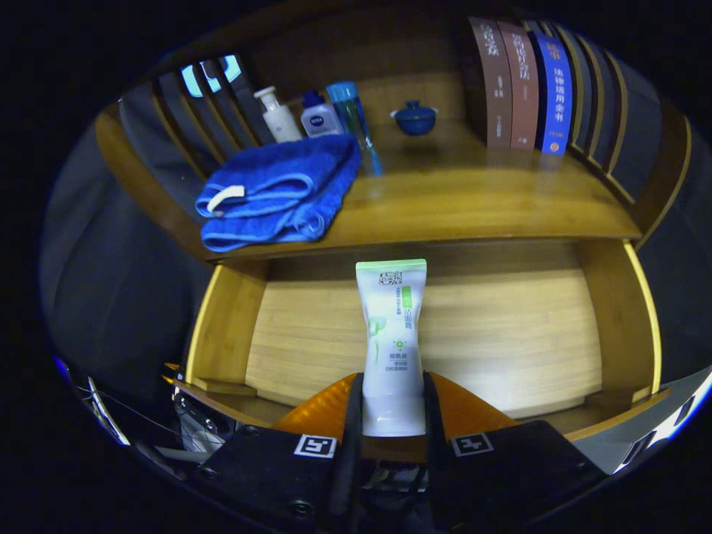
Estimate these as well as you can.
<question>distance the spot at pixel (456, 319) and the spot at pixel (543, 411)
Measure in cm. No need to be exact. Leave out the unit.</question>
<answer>17</answer>
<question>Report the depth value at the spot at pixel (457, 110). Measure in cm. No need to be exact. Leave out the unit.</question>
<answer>33</answer>
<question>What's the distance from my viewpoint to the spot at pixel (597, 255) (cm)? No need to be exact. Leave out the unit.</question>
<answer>18</answer>
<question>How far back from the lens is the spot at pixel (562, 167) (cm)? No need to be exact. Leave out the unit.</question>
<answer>20</answer>
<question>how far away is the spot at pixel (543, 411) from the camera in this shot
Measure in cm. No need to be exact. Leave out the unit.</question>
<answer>15</answer>
